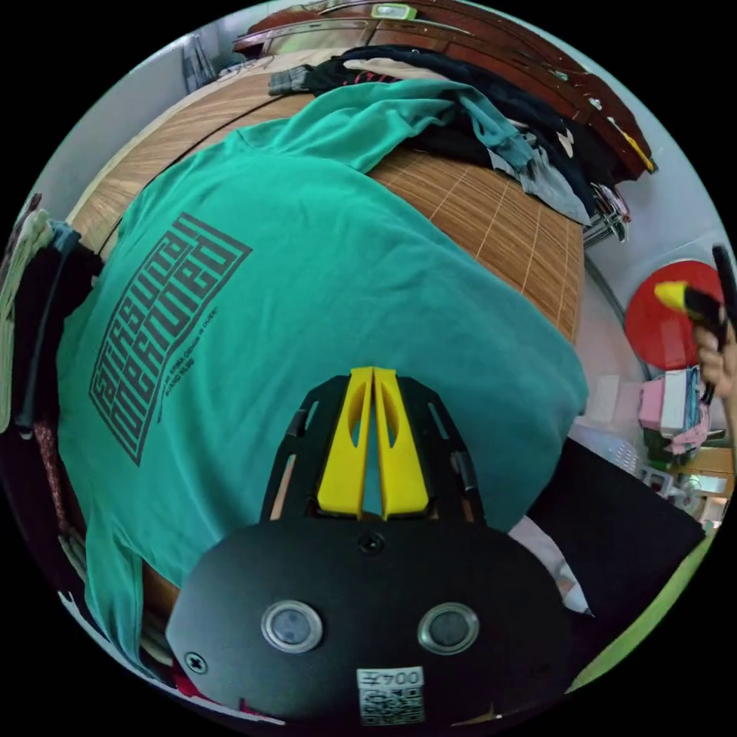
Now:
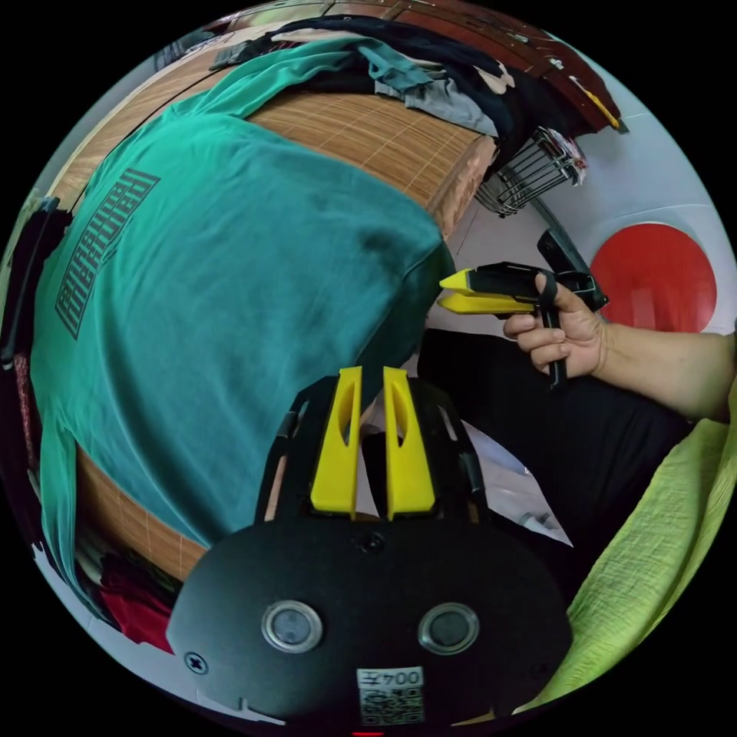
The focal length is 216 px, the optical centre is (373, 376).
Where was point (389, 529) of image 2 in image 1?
on the gripper
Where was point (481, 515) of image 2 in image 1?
on the gripper
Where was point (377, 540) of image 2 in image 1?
on the gripper
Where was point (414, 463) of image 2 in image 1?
moved
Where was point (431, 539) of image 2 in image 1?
on the gripper
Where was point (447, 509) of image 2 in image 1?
on the gripper
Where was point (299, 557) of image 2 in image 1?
on the gripper
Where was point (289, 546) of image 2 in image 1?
on the gripper
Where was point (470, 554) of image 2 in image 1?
on the gripper
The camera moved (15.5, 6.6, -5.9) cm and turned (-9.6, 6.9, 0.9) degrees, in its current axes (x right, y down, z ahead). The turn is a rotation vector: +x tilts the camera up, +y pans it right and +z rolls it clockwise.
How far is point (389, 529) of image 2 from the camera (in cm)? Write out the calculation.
Match in image 1: it moves with the camera, so can't triangulate
Depth: about 4.9 cm
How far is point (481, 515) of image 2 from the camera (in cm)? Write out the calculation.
Match in image 1: it moves with the camera, so can't triangulate
Depth: about 5.6 cm
